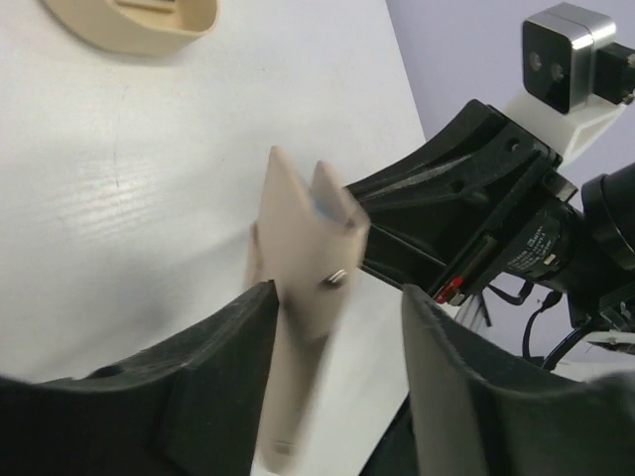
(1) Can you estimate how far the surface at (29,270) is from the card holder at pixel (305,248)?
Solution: Around 15.6 centimeters
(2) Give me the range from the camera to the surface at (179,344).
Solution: Around 9.3 centimeters
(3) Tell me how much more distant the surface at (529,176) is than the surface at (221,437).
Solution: Around 11.4 centimeters
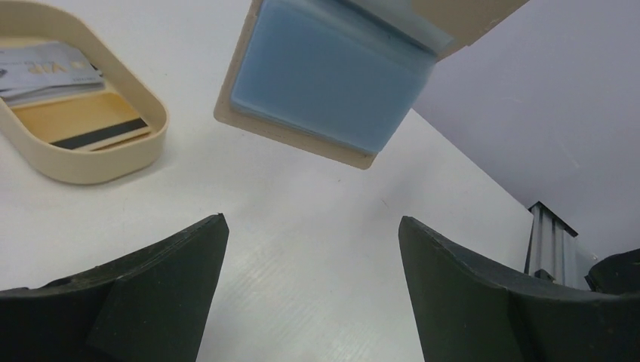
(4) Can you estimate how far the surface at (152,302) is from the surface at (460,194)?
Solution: Around 51.4 centimeters
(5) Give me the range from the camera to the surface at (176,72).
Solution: Around 39.2 centimeters
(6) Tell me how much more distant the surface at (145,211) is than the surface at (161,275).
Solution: Around 17.4 centimeters
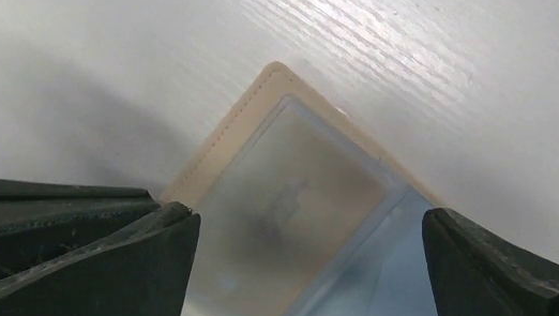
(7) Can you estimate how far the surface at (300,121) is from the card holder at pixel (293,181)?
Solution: Around 2.6 centimeters
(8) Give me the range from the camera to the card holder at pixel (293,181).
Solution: Around 20.1 centimeters
